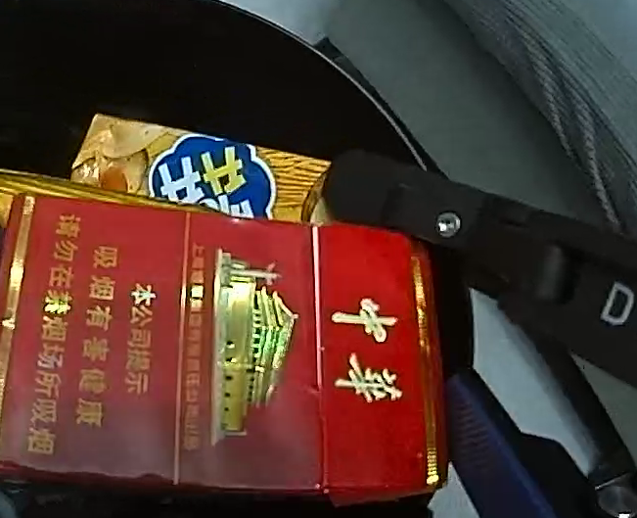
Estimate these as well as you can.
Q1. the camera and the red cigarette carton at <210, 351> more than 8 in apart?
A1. No

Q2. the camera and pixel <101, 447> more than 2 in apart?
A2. Yes

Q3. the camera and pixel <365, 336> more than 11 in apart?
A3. No

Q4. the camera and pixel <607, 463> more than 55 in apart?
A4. No

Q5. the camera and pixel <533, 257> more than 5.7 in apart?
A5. No

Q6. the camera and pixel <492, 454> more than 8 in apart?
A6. No

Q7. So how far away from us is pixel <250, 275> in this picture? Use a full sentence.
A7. From where the picture was taken, pixel <250, 275> is about 4.6 in away.

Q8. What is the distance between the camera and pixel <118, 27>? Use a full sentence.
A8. Pixel <118, 27> sits 8.3 in from the camera.

